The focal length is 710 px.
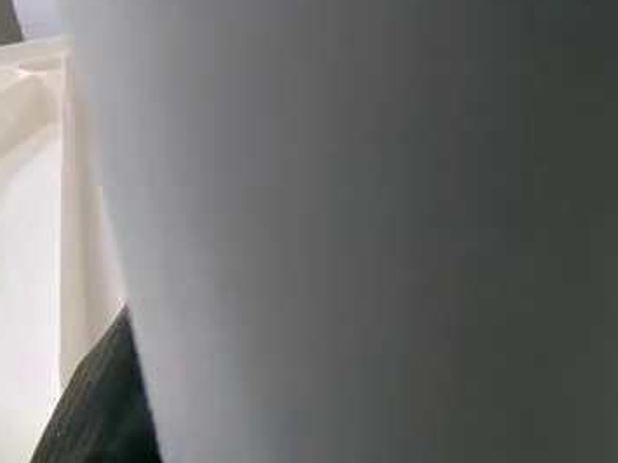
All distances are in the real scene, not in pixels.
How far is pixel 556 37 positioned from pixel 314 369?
0.030 metres

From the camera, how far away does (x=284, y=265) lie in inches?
2.01

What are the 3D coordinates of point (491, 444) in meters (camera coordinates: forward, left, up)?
(0.056, -0.014, -0.016)

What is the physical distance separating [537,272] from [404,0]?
2.1cm

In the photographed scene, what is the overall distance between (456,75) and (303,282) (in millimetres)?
19

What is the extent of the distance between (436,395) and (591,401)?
12mm

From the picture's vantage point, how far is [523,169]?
0.145ft

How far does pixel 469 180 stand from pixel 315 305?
0.015 m

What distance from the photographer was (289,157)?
0.047 m

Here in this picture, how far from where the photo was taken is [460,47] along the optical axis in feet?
0.134

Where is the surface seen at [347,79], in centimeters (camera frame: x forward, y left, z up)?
(4.3, -0.2, 1.0)

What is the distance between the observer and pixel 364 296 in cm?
5.0

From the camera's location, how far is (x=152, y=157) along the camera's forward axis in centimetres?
5.5

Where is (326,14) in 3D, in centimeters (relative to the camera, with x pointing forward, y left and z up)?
(4.1, -0.1, 1.3)

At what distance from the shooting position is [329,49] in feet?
0.139

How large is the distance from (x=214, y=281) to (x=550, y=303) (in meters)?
0.025

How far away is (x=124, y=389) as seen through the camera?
0.068m

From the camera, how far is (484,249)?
0.155 feet
